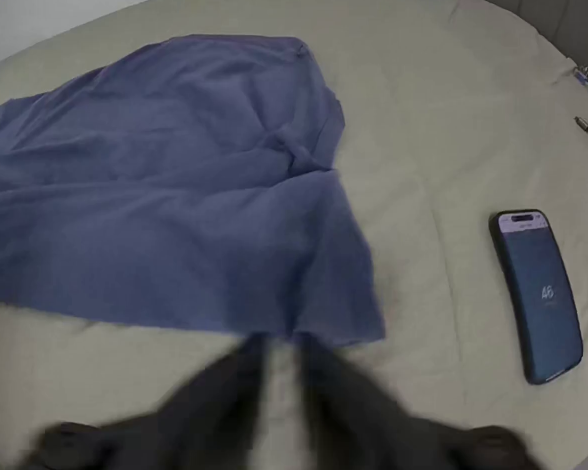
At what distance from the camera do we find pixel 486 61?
0.32m

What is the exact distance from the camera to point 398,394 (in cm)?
15.9

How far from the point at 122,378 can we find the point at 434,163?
31.2 cm

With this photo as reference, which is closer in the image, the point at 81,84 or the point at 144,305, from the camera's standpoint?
the point at 144,305

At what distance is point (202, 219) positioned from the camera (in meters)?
0.21

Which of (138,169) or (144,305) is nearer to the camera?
(144,305)

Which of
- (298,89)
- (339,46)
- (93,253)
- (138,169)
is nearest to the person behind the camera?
(93,253)

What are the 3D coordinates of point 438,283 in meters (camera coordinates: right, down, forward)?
(0.106, 0.037, 0.190)

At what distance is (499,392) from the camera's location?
5.95 inches

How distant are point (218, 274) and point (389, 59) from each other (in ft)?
1.13

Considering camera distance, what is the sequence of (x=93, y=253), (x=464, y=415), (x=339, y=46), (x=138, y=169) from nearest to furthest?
1. (x=464, y=415)
2. (x=93, y=253)
3. (x=138, y=169)
4. (x=339, y=46)

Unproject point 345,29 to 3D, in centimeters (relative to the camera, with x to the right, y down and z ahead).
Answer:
(8.6, -32.7, 37.1)

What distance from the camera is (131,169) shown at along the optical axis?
0.24 metres

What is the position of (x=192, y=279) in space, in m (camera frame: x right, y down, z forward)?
(-0.071, 0.033, 0.192)

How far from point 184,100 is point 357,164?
19.9cm

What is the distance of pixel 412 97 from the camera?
0.28m

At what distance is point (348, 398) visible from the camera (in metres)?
0.07

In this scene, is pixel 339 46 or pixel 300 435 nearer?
pixel 300 435

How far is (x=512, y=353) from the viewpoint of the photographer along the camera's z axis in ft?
0.53

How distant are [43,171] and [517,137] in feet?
1.83

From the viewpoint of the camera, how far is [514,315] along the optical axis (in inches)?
6.92

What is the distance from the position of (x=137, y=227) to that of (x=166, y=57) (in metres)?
0.23

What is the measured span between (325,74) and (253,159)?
0.548ft
